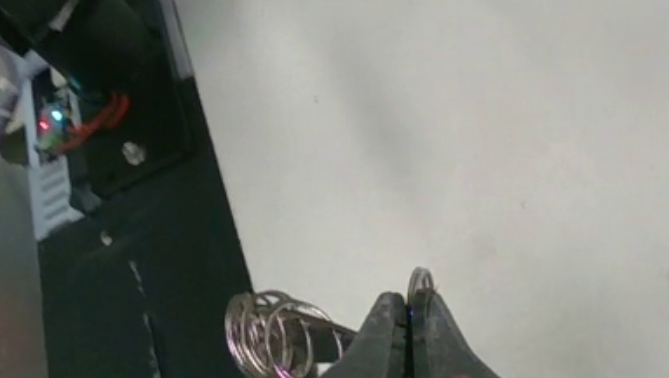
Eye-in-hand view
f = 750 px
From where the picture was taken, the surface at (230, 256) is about 419 mm away.
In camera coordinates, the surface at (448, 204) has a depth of 380 mm.
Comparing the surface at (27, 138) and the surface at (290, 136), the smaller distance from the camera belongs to the surface at (290, 136).
